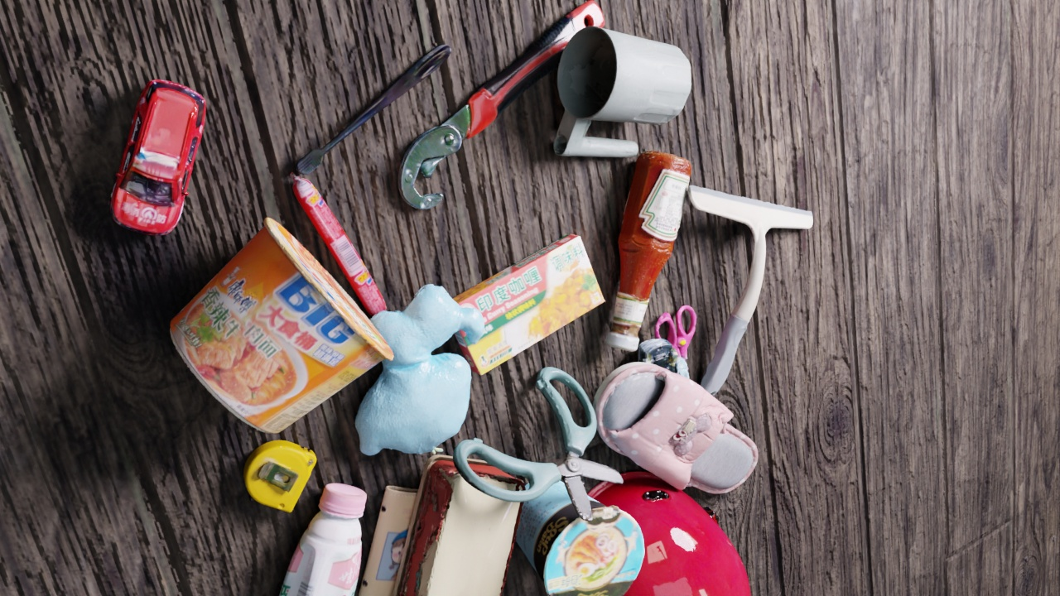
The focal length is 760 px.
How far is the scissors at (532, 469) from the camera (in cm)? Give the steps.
Edge pixels: (465, 481), (577, 381)
Physical size across the line of sight ≈ 14.4 cm
Size in pixels = √((577 − 465)² + (481 − 381)²) = 150 px
Distance = focal length × physical size ÷ size in pixels = 760 × 14.4 ÷ 150 = 73.0 cm
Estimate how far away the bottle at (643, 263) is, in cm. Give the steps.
Edge pixels: (668, 153), (619, 349)
Physical size across the line of sight ≈ 21.1 cm
Size in pixels = √((668 − 619)² + (349 − 153)²) = 202 px
Distance = focal length × physical size ÷ size in pixels = 760 × 21.1 ÷ 202 = 79.4 cm
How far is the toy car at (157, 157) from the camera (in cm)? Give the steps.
Edge pixels: (177, 83), (138, 230)
Physical size across the line of sight ≈ 11.8 cm
Size in pixels = √((177 − 138)² + (230 − 83)²) = 152 px
Distance = focal length × physical size ÷ size in pixels = 760 × 11.8 ÷ 152 = 59.0 cm
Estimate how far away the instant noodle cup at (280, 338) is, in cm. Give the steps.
Edge pixels: (215, 274), (331, 396)
Physical size across the line of sight ≈ 13.4 cm
Size in pixels = √((331 − 215)² + (396 − 274)²) = 168 px
Distance = focal length × physical size ÷ size in pixels = 760 × 13.4 ÷ 168 = 60.6 cm
